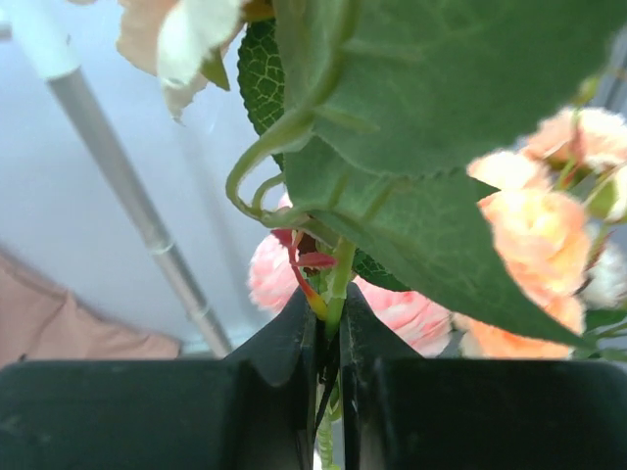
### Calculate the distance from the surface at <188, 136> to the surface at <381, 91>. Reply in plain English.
Somewhere around 434 mm.

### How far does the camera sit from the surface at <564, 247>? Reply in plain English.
Somewhere near 221 mm.

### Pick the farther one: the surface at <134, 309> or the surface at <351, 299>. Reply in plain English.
Probably the surface at <134, 309>.

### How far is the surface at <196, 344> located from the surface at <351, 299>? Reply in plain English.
About 649 mm, straight-line.

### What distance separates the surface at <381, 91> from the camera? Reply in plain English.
The surface at <381, 91> sits about 67 mm away.

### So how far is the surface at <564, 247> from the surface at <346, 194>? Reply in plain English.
I get 189 mm.

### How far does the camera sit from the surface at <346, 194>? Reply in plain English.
83 mm.

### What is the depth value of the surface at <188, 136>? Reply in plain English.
The depth is 467 mm.

